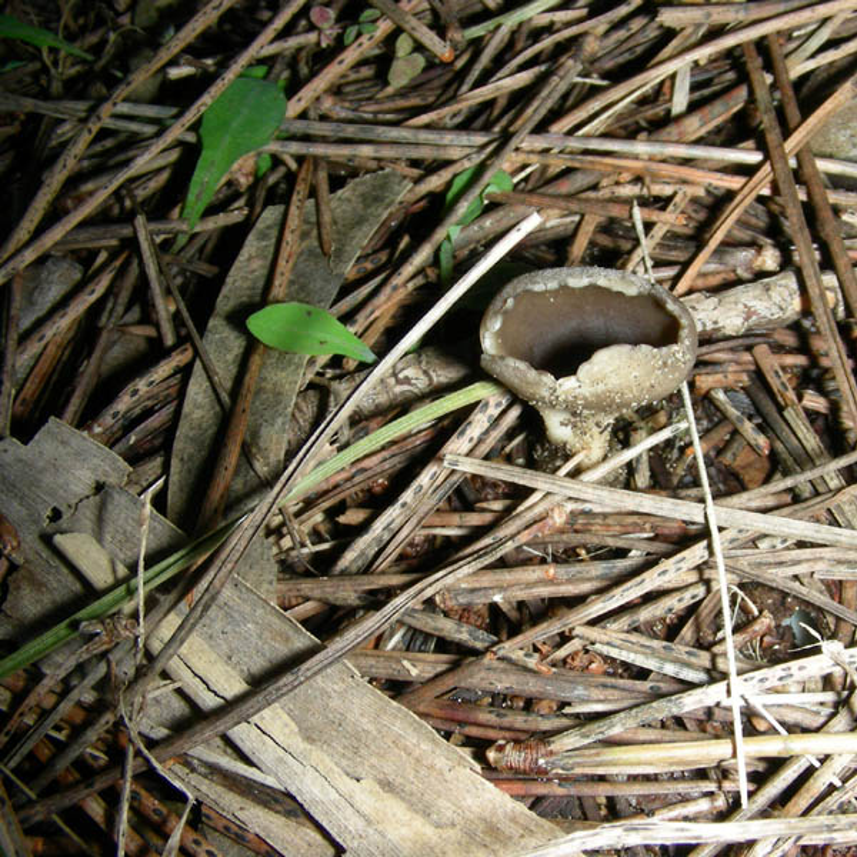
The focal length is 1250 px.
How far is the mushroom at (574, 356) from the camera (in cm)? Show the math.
Edge pixels: (526, 273), (646, 405)
Real size: about 2.8 cm
Size in the image = sqrt((646 - 526)^2 + (405 - 273)^2) = 178 px
Distance from the camera = focal length * real size / size in the image = 1250 * 2.8 / 178 = 19.7 cm
